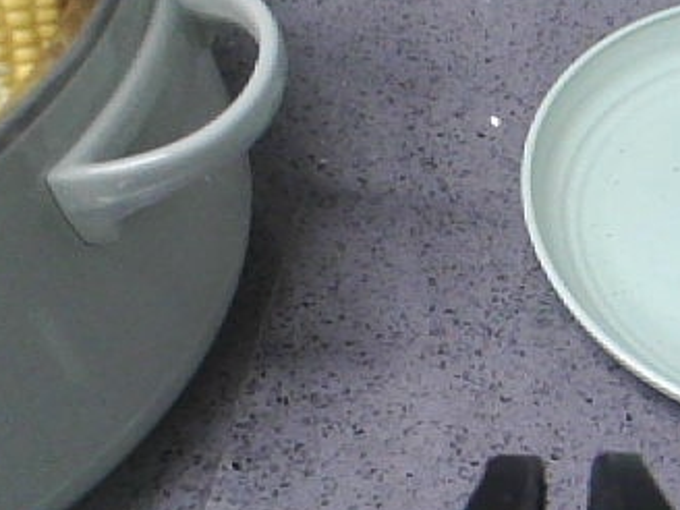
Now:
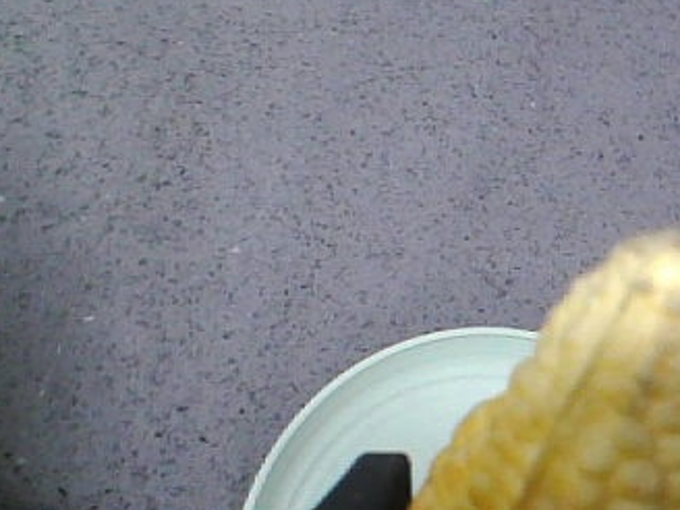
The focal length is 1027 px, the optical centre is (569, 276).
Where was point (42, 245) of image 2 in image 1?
[319, 12]
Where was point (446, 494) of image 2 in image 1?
moved
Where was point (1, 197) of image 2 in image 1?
out of view
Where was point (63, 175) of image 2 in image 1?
out of view
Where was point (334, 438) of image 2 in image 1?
[603, 102]
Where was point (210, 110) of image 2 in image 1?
out of view
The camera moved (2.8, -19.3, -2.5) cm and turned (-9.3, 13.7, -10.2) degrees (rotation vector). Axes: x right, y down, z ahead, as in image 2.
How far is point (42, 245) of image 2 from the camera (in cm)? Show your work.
Same point in image 1: (319, 12)
Lens distortion: small
With the camera's turn undone = (319, 12) rotated by (9.3, -13.7, 10.2) degrees = (89, -281)
Shift in y = -281 - 245 = -526 px
Pixels from centre = -281 - 276 = -557 px
Depth = (focal length * move down - pixels from centre * move ahead) / shift = (1027 * (-19.3) - (-557) * (-2.5)) / (-526) = (-19821.1 - 1392.5) / (-526) = -21213.6 / (-526) = 40.3 cm
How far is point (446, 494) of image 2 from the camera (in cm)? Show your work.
Same point in image 1: it moved, so can't triangulate
Depth by eye: about 10.1 cm
